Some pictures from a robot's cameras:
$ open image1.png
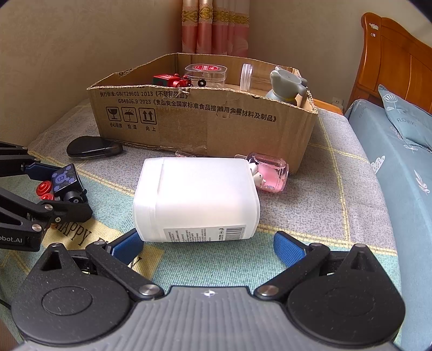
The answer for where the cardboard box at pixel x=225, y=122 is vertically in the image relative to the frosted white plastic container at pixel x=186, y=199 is up.
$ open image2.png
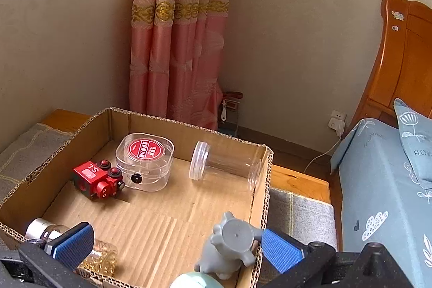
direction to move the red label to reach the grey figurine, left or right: right
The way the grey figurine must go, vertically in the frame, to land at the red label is up.
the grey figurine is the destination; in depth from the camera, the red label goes closer
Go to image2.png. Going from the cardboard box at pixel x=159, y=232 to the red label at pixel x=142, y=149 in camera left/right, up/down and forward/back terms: 3cm left, 10cm up and 5cm forward.
